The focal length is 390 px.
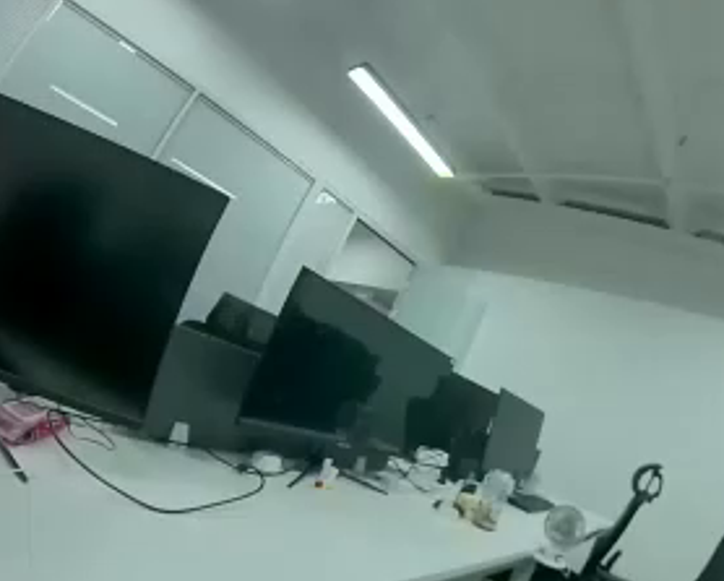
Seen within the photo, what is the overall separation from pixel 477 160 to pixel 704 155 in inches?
91.40

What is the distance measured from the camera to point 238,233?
11.562 ft

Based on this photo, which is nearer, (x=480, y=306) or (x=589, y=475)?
(x=589, y=475)

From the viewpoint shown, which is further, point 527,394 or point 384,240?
point 384,240

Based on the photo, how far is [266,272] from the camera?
372.1cm

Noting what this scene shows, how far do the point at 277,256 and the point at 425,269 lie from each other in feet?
5.492

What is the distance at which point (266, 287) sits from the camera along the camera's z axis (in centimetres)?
375.7

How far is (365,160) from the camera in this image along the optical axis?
417.3cm

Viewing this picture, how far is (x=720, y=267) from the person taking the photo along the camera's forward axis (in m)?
2.620

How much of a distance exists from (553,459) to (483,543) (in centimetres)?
233.9

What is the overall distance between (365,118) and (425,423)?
3.526 m

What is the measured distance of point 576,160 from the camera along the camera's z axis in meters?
3.383

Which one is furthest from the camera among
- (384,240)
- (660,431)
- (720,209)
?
(384,240)

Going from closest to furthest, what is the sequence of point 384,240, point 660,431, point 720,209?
point 660,431 < point 720,209 < point 384,240

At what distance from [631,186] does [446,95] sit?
1944 mm

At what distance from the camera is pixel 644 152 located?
2.780 metres

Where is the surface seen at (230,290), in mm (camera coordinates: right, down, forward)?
(-1074, -26, 3530)

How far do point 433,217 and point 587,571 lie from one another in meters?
4.172

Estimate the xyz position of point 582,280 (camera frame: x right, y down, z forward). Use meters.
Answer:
(2.048, -0.206, 3.463)

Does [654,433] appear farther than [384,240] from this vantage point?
No

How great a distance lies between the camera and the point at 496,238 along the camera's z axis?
4461mm

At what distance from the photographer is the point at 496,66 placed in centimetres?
304.2

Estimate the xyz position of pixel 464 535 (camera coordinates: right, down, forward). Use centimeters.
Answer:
(22.8, 63.6, 88.1)
